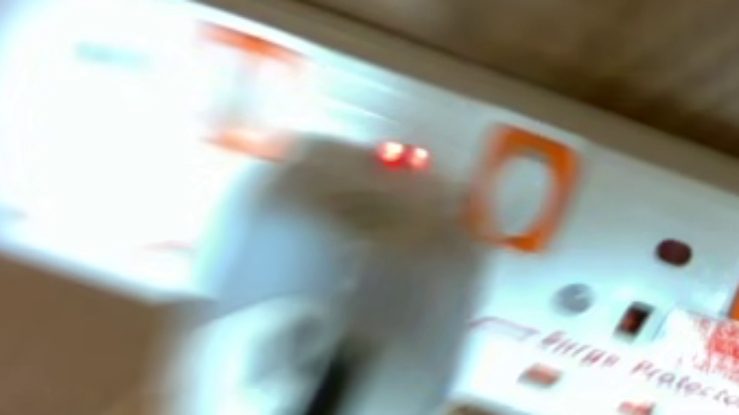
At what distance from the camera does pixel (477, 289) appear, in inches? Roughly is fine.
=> around 5 in
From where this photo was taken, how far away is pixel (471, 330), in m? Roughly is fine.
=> around 0.14 m
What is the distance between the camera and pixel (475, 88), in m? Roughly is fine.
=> around 0.13 m
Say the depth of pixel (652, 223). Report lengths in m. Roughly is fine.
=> around 0.13 m
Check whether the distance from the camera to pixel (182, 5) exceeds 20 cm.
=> no
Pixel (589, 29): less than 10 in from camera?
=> yes
